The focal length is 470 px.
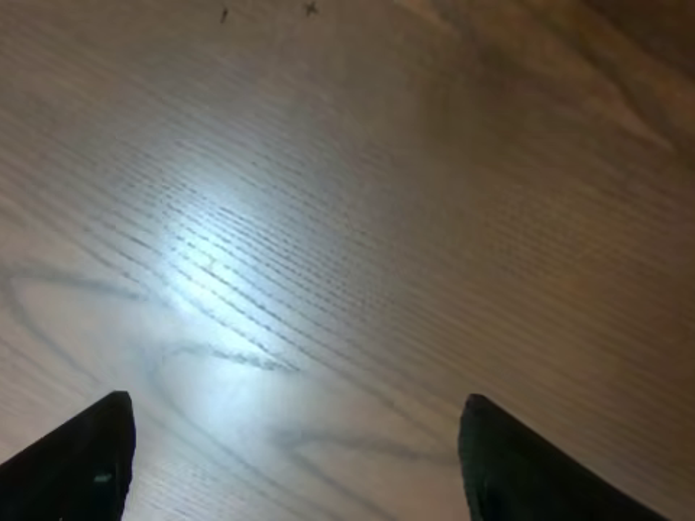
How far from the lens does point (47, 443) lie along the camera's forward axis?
67mm

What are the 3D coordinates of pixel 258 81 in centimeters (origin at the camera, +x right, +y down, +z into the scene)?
(-4.0, -8.1, 20.8)

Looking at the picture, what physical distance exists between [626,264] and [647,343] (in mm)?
43

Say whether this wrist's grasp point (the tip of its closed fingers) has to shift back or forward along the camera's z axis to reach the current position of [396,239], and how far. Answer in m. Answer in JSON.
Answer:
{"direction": "forward", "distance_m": 0.135}

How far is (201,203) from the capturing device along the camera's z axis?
22.8 centimetres

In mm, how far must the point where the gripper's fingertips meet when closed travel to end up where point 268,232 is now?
148

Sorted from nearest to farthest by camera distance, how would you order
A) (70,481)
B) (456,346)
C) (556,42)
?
1. (70,481)
2. (556,42)
3. (456,346)

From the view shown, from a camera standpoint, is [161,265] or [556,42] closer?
[556,42]

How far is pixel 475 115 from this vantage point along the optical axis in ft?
0.686

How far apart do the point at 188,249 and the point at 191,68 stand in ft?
0.289

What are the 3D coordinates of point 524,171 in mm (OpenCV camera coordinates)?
(77, -39, 216)

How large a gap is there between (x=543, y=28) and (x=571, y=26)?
1.0cm

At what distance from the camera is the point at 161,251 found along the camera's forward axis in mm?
238

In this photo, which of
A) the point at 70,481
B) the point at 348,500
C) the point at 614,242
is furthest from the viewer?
the point at 348,500

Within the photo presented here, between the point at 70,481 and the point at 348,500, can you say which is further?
the point at 348,500

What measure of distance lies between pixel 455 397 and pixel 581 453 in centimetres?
7.4

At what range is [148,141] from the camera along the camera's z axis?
219mm

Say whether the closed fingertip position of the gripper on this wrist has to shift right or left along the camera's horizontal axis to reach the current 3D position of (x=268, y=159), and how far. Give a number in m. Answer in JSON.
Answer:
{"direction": "left", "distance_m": 0.027}

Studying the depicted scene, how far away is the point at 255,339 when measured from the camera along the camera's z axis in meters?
0.252

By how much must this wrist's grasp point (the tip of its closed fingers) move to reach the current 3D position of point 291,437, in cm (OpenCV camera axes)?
(-2.2, 6.9, 17.7)

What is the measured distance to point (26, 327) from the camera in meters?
0.259

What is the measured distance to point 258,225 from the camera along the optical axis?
0.230 m

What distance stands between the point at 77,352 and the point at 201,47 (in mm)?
187

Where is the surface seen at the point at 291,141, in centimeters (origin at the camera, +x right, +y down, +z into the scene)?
(-2.6, -5.5, 21.6)

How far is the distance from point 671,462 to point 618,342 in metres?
0.077

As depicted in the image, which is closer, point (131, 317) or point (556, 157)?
point (556, 157)

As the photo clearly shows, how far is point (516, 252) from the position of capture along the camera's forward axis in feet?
0.749
